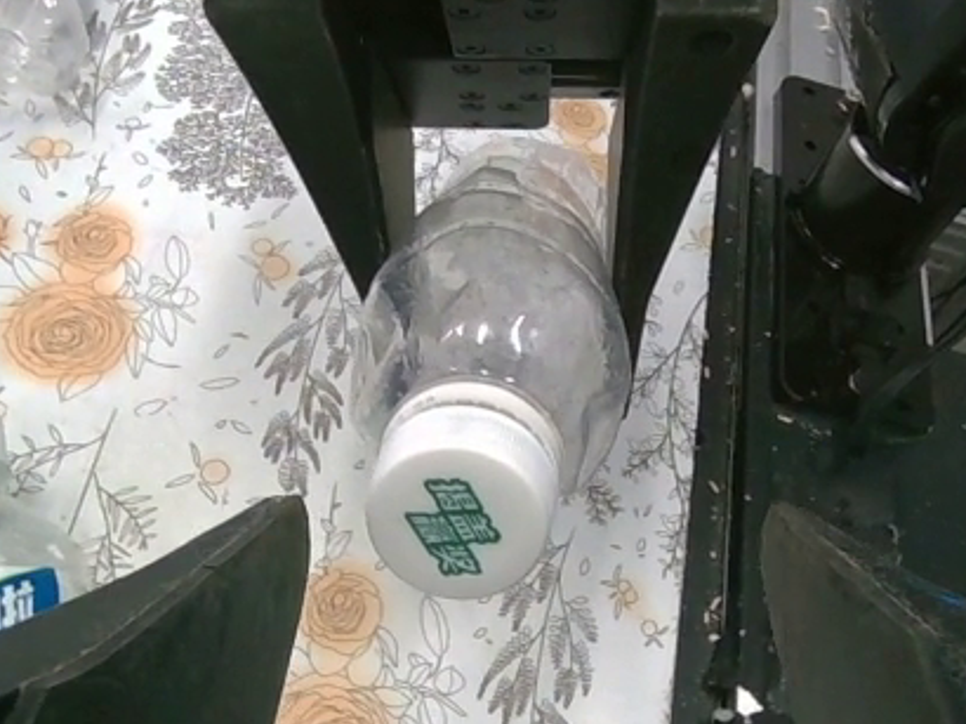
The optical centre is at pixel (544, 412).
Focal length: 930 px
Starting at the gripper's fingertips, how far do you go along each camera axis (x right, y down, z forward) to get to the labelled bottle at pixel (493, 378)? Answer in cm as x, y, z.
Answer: (-0.7, -2.4, 0.8)
